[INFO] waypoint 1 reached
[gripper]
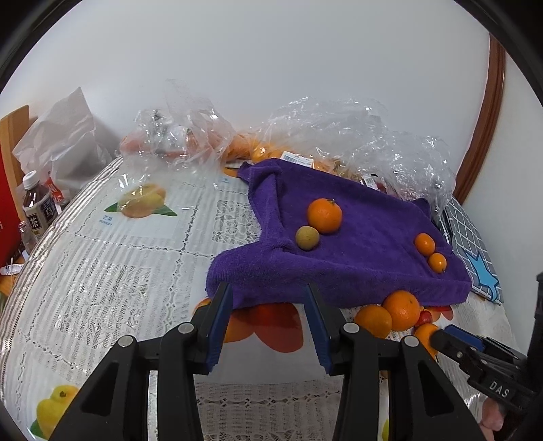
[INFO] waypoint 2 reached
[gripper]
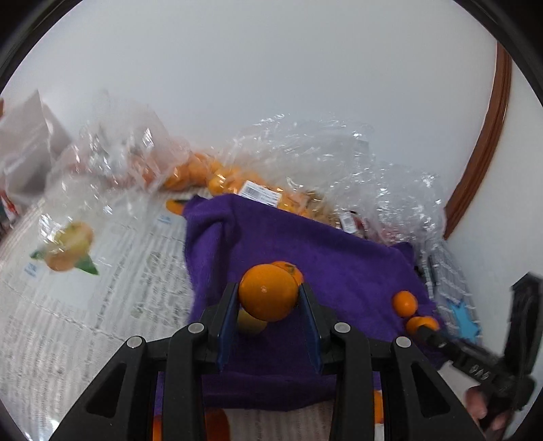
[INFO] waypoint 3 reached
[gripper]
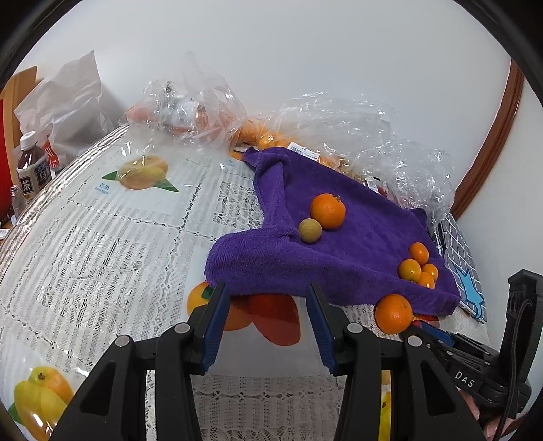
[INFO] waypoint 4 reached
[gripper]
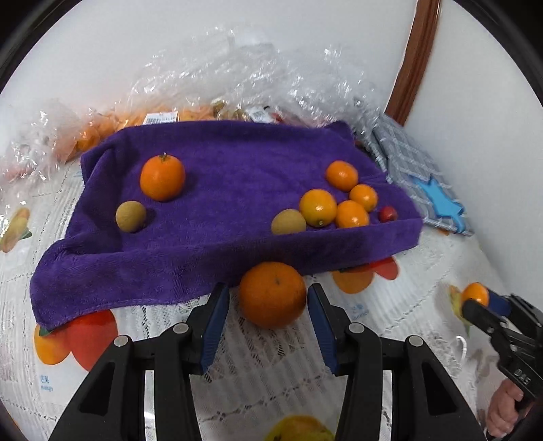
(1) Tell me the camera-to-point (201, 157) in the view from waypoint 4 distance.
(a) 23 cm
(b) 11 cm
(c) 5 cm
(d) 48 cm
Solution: (a) 23 cm
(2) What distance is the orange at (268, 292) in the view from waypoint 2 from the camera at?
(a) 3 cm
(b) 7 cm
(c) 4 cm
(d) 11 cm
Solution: (d) 11 cm
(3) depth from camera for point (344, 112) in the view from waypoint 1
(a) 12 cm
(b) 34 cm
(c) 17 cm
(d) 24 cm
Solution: (b) 34 cm
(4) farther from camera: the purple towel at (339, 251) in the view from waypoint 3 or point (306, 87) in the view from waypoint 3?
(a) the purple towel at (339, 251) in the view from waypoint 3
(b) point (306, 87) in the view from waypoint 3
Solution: (b) point (306, 87) in the view from waypoint 3
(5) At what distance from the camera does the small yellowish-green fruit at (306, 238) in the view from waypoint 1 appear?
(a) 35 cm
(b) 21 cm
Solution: (b) 21 cm
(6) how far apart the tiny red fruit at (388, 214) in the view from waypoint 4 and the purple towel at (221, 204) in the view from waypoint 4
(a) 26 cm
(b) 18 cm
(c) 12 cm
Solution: (b) 18 cm
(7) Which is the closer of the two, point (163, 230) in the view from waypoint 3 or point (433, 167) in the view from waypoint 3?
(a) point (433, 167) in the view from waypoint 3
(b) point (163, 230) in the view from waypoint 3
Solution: (b) point (163, 230) in the view from waypoint 3
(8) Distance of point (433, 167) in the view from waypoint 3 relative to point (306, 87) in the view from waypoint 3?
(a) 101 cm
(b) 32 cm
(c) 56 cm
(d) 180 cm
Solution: (b) 32 cm
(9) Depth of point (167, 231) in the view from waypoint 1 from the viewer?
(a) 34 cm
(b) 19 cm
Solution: (b) 19 cm
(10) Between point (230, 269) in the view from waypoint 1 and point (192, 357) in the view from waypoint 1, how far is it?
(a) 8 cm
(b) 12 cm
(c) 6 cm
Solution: (a) 8 cm
